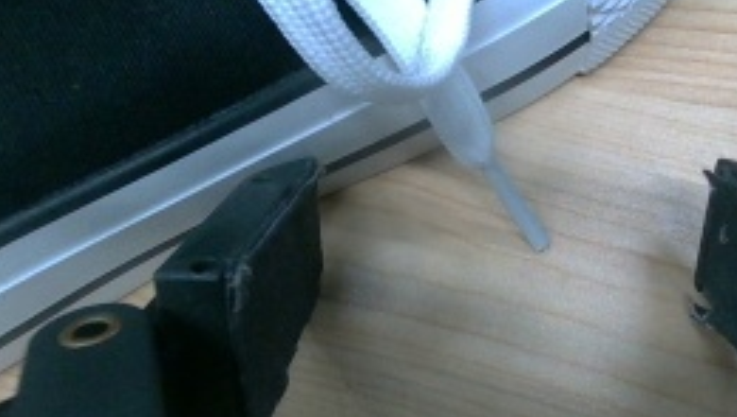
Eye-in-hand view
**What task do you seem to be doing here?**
I seem to be reaching for the loose end of a shoelace.

**What's the depth of pixel (12, 188) in this frame? Give it in inches. Round it. Format: JSON**
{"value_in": 4}

**Does pixel (358, 109) appear closer to the camera than pixel (710, 7) in this picture? Format: JSON**
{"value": true}

**From the camera, how far is the white rubber sole at (276, 134)? Give it in inches. Round it. Format: JSON**
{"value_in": 4}

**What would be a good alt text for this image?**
Black gripper fingers near a white shoelace on a dark shoe.

**What's the distance between pixel (398, 97) and the white rubber sole at (276, 134)? Give it in inches. Round it. Format: JSON**
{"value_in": 1}

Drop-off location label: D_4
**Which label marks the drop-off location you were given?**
D_4

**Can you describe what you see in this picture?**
A dark shoe with a white sole and a white lace hanging over its side sits on a light wood-grain surface, with my black gripper fingers at the lower left and right edge.

